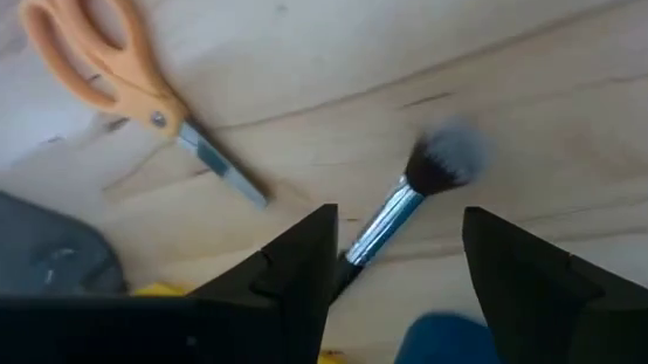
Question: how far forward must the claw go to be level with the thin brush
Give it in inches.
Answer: 0.5

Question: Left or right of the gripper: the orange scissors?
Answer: left

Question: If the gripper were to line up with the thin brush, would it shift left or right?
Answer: right

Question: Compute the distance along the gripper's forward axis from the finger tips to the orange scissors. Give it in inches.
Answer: 2.3

